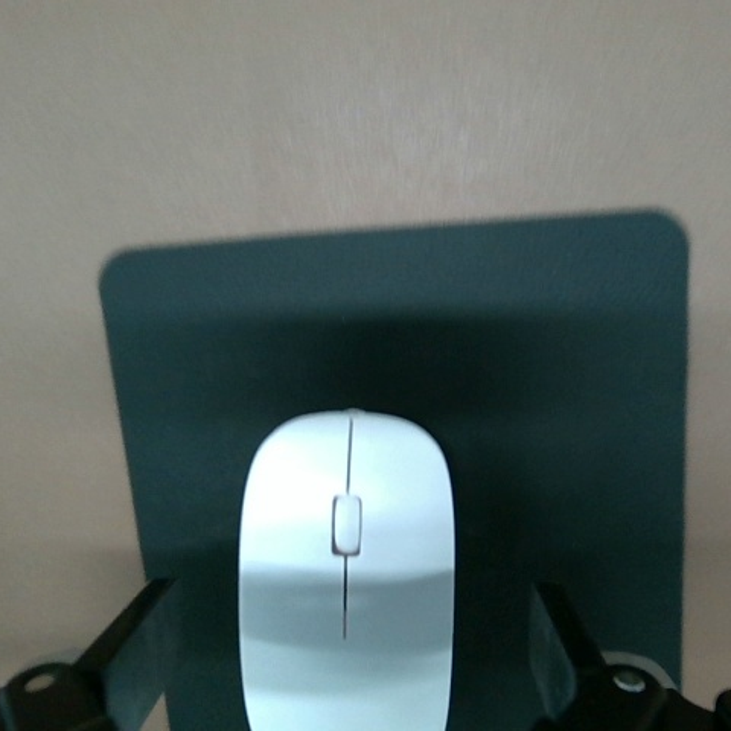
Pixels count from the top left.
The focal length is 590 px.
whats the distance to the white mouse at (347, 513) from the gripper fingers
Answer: My estimate: 0.026 metres.
